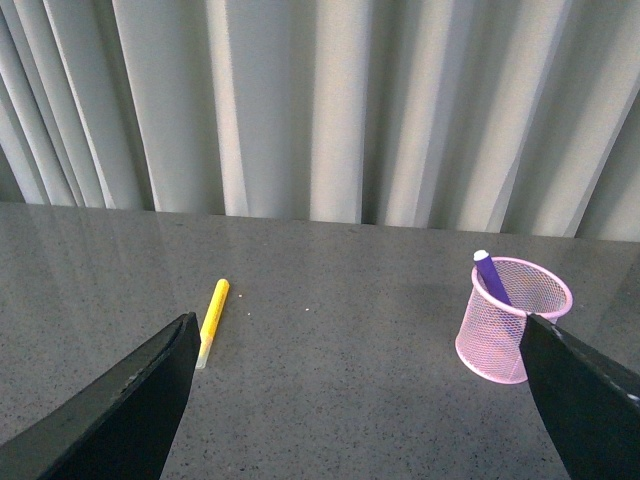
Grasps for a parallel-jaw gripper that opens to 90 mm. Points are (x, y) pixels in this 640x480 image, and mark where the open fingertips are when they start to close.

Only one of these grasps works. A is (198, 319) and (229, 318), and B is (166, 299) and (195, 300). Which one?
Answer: A

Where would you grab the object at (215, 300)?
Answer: [[200, 314], [230, 315]]

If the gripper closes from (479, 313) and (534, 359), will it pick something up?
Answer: No

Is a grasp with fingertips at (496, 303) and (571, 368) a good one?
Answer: No

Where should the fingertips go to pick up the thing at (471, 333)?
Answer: [[464, 270], [533, 325]]

